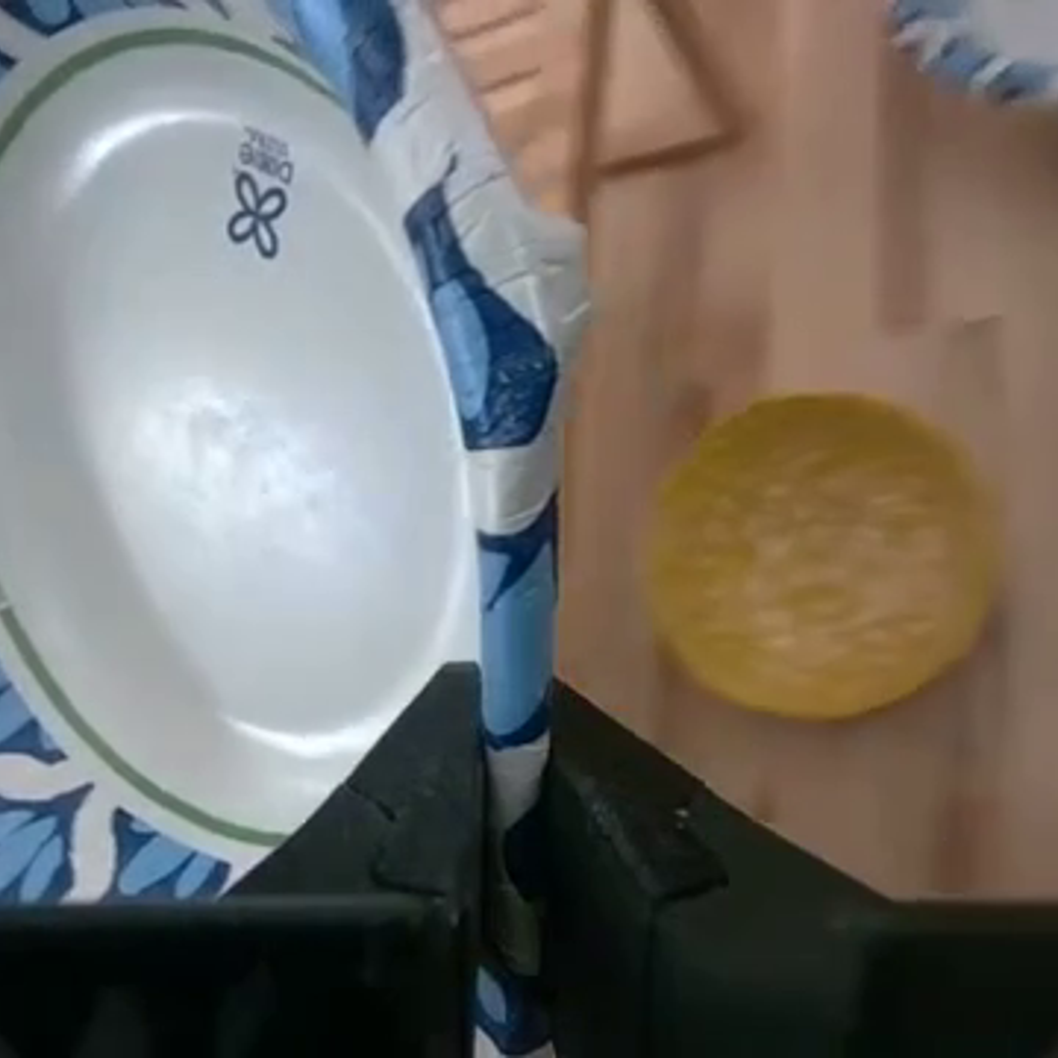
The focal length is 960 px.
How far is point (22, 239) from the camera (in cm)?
17.8
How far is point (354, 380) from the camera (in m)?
0.143
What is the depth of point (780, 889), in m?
0.059
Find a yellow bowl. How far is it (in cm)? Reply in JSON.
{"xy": [821, 545], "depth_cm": 38.9}
